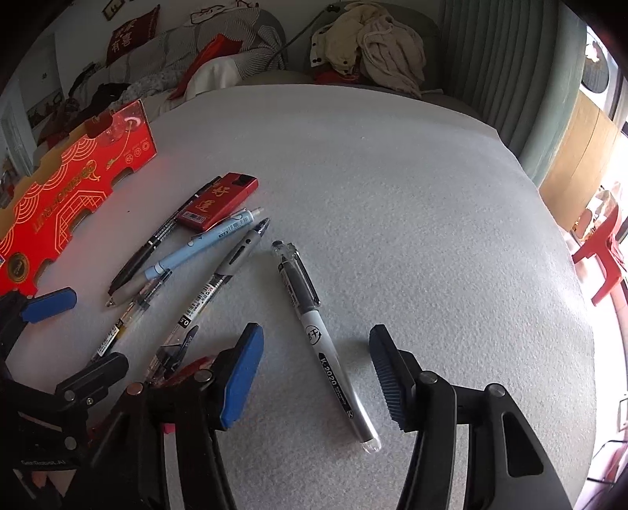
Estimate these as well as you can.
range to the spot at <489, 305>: 13.4 cm
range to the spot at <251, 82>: 71.4 cm
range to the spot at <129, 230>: 17.2 cm
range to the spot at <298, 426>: 9.8 cm
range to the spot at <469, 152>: 26.9 cm
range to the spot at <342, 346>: 12.2 cm
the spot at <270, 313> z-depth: 13.2 cm
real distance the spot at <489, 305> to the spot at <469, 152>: 25.8 cm
